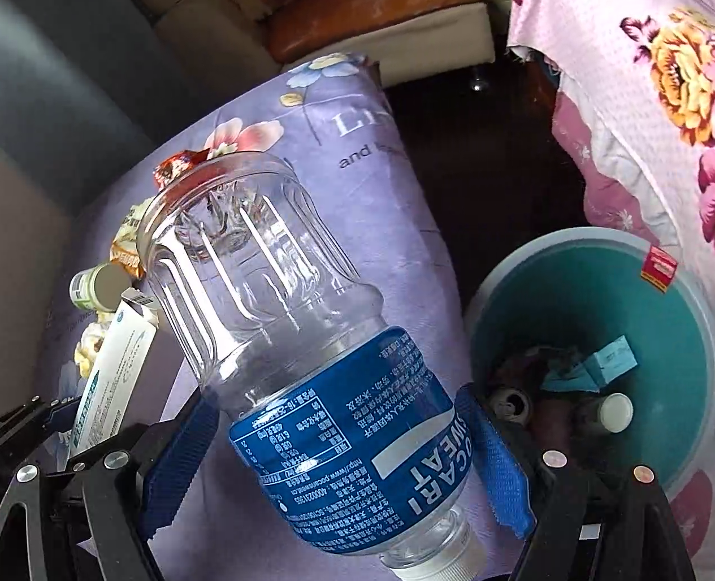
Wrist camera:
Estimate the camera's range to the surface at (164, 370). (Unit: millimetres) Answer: 157 mm.
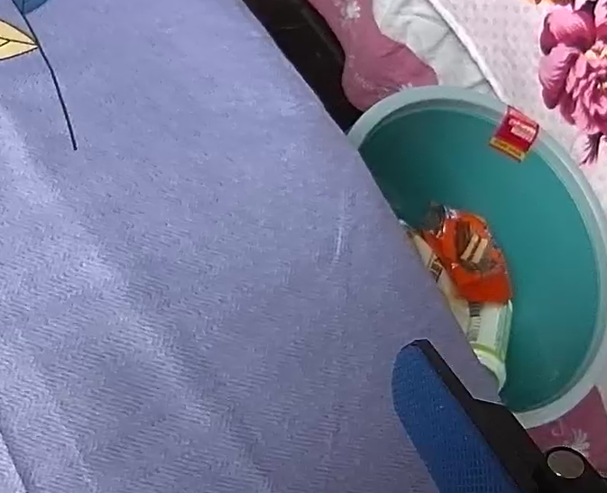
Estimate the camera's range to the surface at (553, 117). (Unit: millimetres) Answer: 473 mm.
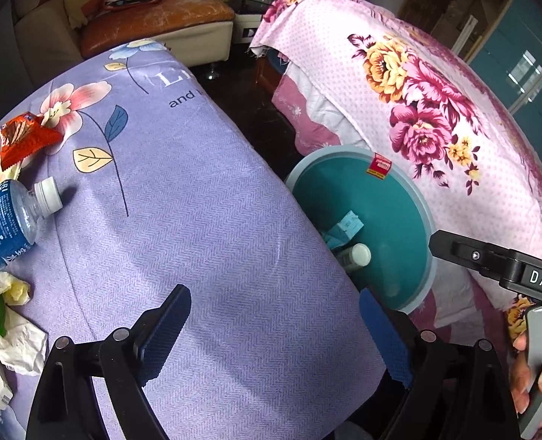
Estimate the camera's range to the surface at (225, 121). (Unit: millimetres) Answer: 209 mm.
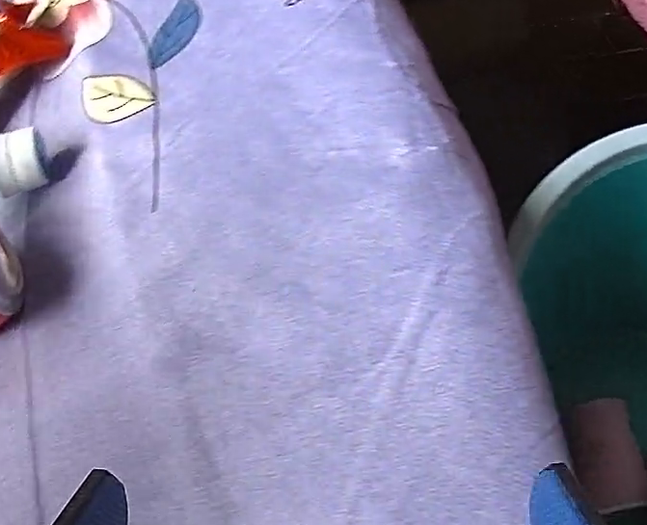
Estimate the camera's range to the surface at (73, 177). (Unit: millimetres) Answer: 263 mm.
